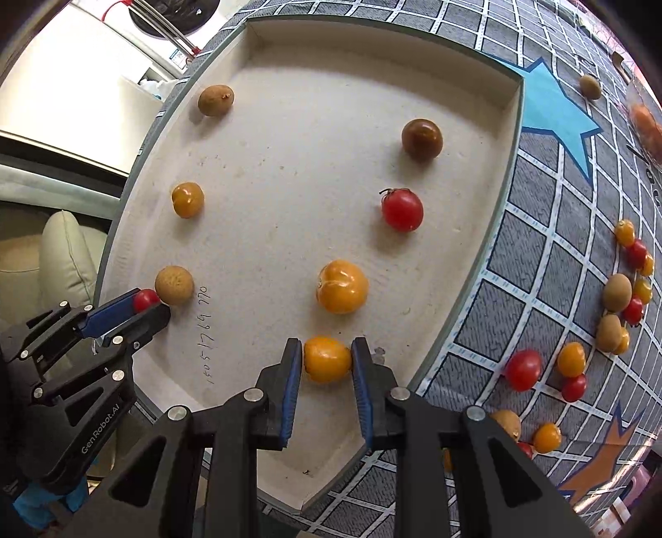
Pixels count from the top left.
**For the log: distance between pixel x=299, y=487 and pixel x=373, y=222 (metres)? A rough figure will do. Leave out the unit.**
0.16

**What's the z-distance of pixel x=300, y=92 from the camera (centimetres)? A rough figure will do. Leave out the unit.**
13

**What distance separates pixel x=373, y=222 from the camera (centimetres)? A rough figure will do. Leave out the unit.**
12

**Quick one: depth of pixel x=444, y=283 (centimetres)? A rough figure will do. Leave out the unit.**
12

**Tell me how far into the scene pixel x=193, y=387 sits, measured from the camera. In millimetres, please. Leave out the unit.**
149

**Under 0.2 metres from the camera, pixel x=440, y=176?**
yep

